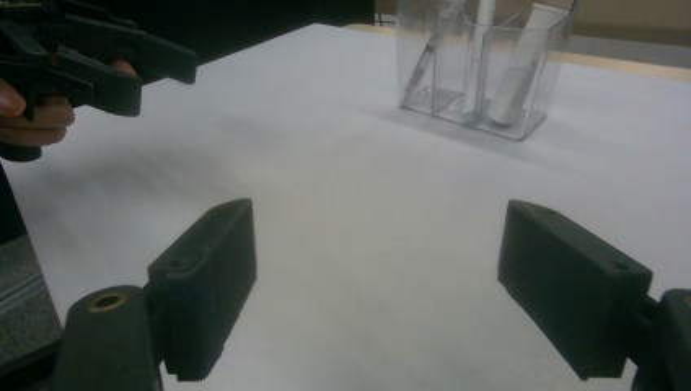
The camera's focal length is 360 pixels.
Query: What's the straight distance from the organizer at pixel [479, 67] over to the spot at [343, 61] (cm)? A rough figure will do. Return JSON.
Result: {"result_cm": 24}
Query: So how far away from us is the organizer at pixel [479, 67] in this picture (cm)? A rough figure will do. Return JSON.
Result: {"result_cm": 28}
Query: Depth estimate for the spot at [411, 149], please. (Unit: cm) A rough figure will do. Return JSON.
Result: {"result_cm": 30}
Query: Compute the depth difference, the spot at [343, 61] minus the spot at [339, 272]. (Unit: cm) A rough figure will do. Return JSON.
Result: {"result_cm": 27}
